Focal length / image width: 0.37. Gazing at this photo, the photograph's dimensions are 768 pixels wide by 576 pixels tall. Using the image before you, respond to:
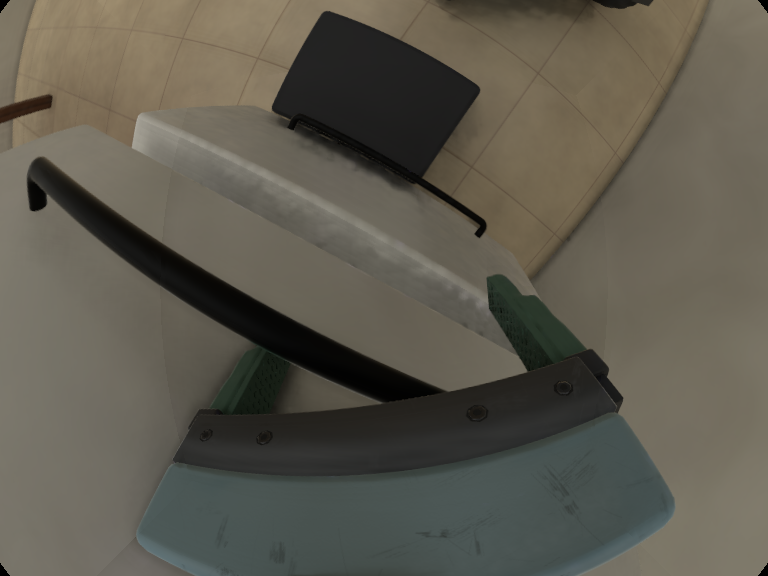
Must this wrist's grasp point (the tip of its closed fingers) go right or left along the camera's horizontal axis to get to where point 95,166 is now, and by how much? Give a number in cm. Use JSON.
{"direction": "left", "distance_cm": 28.7}

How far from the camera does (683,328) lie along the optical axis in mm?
332

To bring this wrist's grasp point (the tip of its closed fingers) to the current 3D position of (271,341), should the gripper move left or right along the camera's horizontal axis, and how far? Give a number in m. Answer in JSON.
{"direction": "left", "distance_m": 0.042}

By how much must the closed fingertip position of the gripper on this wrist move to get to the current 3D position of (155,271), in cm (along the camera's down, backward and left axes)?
(-2.1, 6.6, 9.0)

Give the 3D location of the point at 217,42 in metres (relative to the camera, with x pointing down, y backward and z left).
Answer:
(-0.774, -0.547, 0.525)

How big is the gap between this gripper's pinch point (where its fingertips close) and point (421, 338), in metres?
0.10

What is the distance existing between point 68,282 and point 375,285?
0.25 meters

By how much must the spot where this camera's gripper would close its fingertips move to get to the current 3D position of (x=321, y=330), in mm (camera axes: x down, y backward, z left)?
(15, -38, 44)

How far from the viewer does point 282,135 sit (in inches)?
19.59

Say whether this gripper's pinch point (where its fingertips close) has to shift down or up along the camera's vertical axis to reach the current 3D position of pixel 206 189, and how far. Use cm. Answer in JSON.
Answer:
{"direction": "up", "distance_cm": 11.2}

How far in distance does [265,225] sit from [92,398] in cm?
20.3

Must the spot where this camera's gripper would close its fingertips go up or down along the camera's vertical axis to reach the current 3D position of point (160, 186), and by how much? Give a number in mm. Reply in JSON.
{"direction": "up", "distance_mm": 110}

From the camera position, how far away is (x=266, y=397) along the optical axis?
0.11 metres

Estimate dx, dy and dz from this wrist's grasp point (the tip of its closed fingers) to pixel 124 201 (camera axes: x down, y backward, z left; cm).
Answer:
(-8.6, -0.7, 21.8)

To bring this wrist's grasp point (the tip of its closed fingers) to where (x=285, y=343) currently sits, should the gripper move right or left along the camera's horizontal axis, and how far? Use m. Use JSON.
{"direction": "left", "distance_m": 0.037}

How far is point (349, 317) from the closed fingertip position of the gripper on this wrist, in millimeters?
69

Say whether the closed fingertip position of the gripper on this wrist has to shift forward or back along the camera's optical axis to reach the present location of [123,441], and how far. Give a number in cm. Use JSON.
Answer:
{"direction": "back", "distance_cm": 8.0}

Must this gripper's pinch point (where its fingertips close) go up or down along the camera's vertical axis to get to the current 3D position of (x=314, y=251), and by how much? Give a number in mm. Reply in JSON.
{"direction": "up", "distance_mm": 48}

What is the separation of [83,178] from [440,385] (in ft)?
1.22

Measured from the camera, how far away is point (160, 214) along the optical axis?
176 mm
